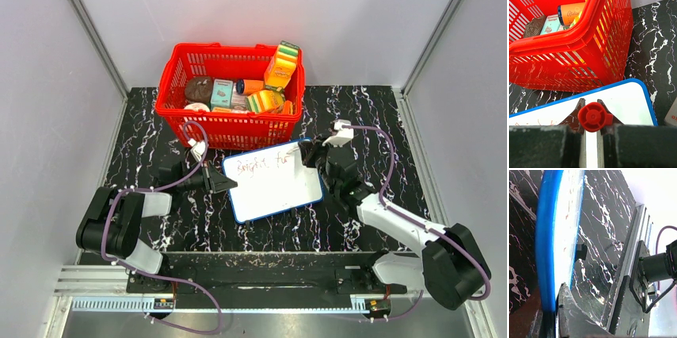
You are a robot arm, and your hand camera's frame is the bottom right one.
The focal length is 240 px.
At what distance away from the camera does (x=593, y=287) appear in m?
0.394

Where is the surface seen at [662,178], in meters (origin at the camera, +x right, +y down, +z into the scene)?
(0.209, -0.232, 0.775)

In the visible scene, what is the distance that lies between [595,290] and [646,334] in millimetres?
208

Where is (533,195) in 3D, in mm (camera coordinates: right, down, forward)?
(-83, -83, 327)

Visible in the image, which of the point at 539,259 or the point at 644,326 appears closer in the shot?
the point at 539,259

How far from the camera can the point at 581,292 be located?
360 mm

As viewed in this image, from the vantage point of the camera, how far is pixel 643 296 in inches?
22.18

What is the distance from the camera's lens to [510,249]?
25.9 cm

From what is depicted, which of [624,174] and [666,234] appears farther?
[666,234]

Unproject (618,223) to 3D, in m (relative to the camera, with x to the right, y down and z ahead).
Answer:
(0.059, -0.071, 0.584)

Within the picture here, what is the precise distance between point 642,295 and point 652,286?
82 mm

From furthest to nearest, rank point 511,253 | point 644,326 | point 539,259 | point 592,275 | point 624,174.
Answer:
point 624,174
point 644,326
point 592,275
point 511,253
point 539,259

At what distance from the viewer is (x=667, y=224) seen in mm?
863

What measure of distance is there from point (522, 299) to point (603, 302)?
18.5 centimetres

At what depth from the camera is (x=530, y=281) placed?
0.272 m

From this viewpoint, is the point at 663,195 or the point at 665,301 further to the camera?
the point at 663,195

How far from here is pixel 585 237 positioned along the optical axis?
1.371 ft

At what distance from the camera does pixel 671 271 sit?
1.822 feet

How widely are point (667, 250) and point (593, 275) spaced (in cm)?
22.9

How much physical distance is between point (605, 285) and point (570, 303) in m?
0.321

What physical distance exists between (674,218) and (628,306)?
0.467m

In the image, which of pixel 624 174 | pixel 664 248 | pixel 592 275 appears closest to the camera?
pixel 592 275

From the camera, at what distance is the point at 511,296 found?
24.0cm
